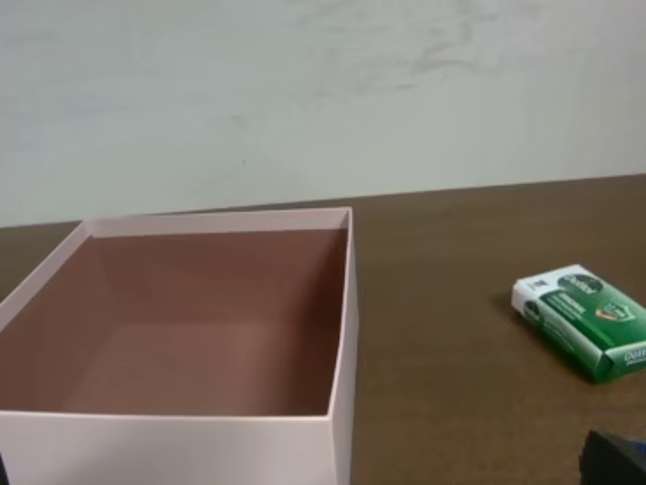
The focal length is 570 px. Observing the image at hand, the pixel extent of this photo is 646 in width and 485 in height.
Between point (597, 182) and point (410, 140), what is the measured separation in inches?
7.88

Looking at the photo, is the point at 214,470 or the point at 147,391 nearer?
the point at 214,470

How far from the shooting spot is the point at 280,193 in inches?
25.26

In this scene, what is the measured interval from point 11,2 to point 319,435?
0.544 metres

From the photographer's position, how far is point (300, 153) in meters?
0.618

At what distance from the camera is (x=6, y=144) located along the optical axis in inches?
23.94

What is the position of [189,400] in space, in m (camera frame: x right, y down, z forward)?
(-0.087, 0.103, 0.362)

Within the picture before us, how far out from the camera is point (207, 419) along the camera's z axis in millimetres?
212

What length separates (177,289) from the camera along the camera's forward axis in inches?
16.62

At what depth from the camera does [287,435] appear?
21.2cm

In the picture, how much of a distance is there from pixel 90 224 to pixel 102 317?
0.072 meters

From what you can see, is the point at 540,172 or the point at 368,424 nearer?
the point at 368,424

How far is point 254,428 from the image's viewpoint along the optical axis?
212 millimetres

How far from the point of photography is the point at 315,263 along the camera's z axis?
0.398 metres

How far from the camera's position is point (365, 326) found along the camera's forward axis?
41.9 cm

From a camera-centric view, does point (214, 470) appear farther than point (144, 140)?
No

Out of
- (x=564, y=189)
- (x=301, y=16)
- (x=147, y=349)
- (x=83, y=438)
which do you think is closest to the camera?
(x=83, y=438)

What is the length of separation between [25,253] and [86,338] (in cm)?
25.1

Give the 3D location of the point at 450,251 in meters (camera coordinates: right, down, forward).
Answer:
(0.111, 0.008, 0.511)

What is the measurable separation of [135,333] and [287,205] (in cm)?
26.2

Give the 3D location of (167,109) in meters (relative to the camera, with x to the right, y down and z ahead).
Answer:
(-0.165, -0.140, 0.593)

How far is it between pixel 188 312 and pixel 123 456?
208 millimetres

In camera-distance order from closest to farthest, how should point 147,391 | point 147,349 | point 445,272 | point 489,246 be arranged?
1. point 147,391
2. point 147,349
3. point 445,272
4. point 489,246
